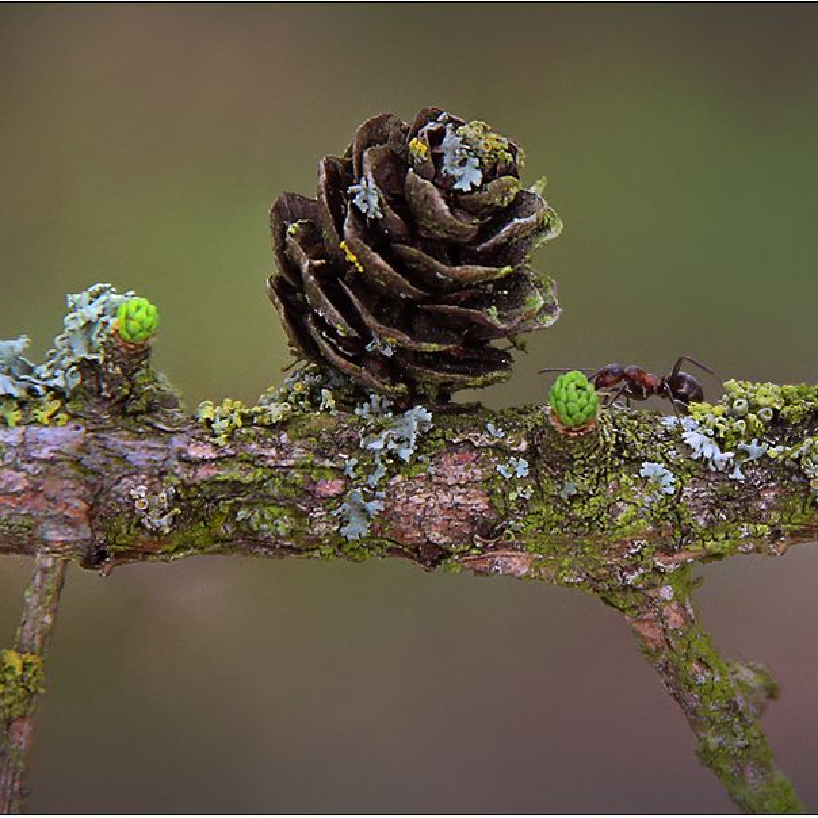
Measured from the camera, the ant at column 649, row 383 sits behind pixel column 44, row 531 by 2.1 cm.
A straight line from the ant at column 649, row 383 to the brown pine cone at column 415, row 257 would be 2.8 cm long.
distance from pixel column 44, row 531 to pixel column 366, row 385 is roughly 2.5 cm
